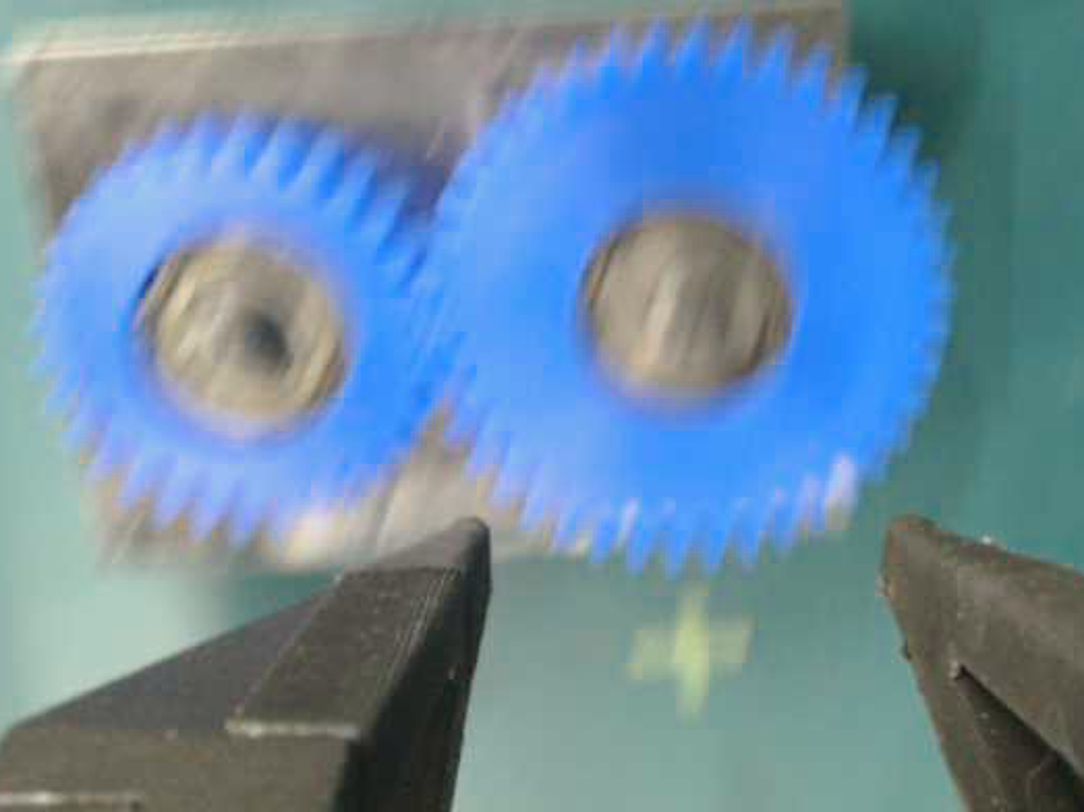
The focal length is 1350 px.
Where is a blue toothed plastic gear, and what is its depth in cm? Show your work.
Location: (738, 135)
Opposite edges: (452, 333), (946, 257)
Span in the image = sqrt((946 - 452)^2 + (333 - 257)^2) = 500 px
Actual span ≈ 7.9 cm
Distance from the camera = focal length * actual span / span in the image = 1350 * 7.9 / 500 = 21.3 cm
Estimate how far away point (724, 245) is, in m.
0.21
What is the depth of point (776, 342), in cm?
21.6
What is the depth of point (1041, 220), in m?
0.28
